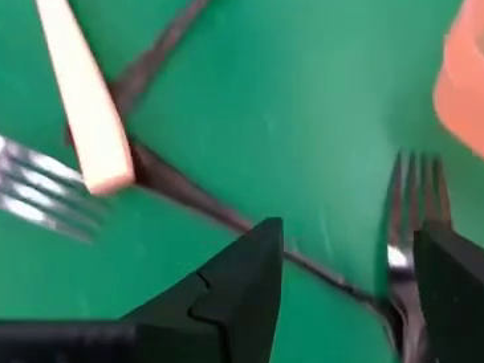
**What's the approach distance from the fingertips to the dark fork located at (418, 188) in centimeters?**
Approx. 8.2 cm.

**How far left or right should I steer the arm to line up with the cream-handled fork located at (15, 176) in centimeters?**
14.0 cm to the left.

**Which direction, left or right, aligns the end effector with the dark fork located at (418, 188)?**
Right.

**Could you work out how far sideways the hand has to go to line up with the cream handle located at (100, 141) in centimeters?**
9.8 cm to the left.

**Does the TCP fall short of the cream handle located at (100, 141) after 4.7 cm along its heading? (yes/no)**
Yes.

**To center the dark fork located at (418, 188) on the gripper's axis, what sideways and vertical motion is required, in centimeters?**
4.1 cm to the right, 2.3 cm down.

